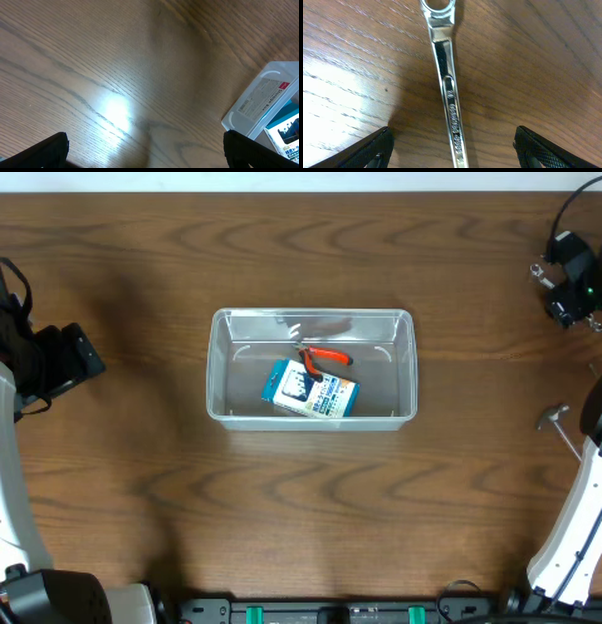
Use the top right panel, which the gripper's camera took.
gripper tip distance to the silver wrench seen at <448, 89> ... 31 millimetres
